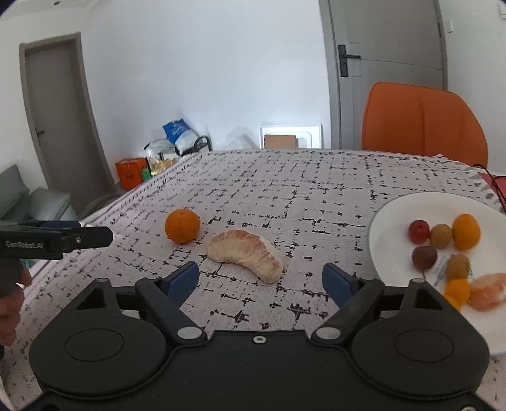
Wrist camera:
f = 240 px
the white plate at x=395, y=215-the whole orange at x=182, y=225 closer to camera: the white plate
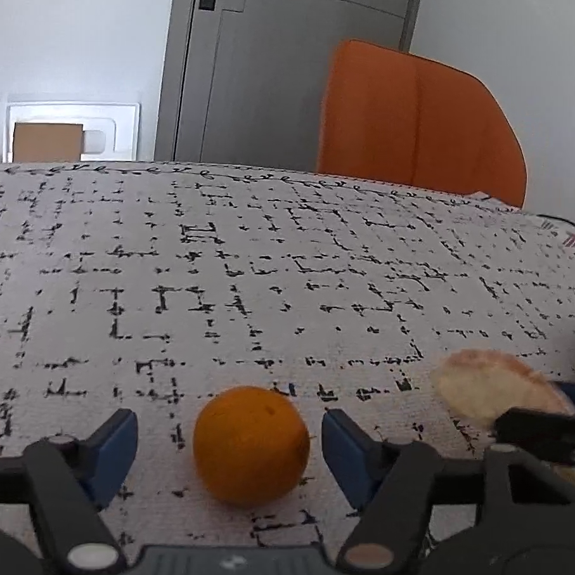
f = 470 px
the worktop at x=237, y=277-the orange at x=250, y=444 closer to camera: the orange
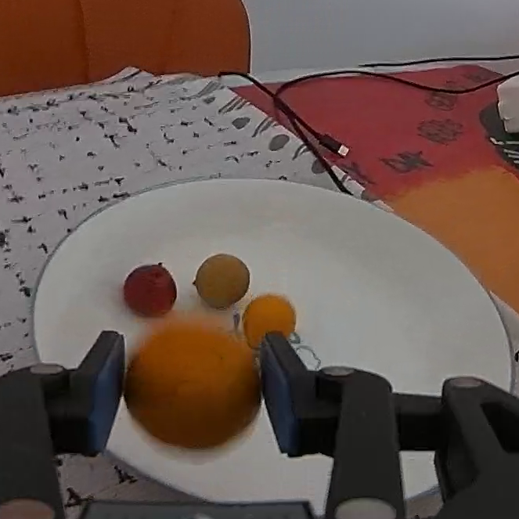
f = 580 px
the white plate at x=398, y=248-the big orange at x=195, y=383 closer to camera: the big orange
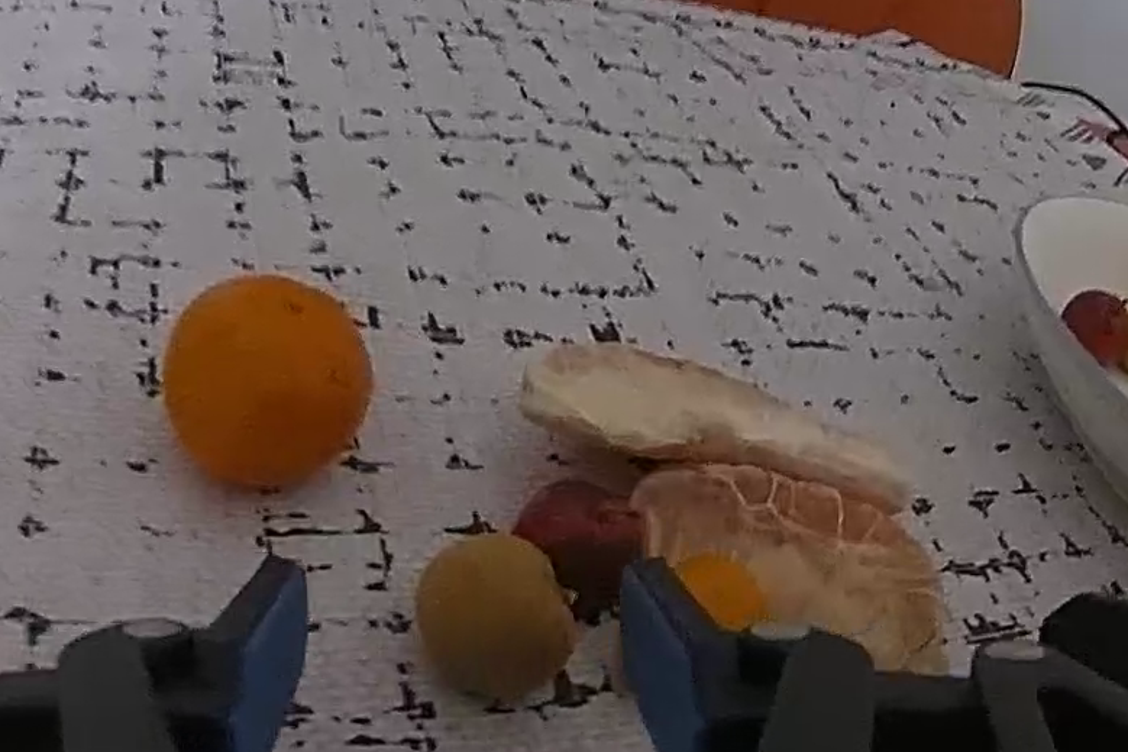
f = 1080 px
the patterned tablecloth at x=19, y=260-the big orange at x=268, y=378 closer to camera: the big orange
